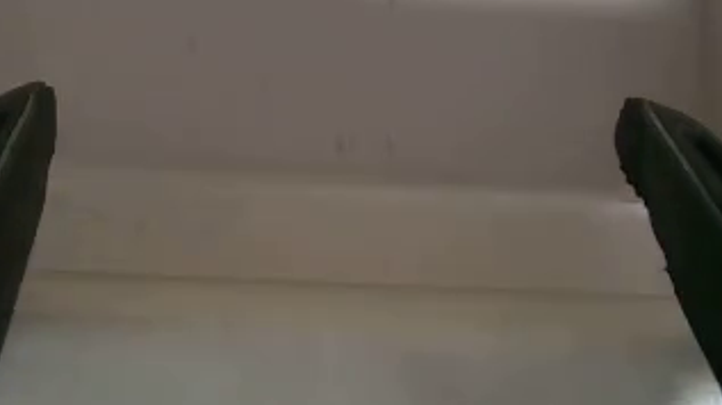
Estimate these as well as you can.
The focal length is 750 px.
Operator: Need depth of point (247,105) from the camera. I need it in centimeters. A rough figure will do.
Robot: 28 centimeters
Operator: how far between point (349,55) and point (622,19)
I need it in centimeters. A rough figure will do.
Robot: 11 centimeters
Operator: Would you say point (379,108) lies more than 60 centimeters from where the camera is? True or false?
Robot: false
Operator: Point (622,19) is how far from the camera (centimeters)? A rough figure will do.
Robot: 30 centimeters
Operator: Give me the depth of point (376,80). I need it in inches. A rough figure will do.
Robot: 11 inches
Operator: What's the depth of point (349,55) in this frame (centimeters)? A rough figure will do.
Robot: 28 centimeters
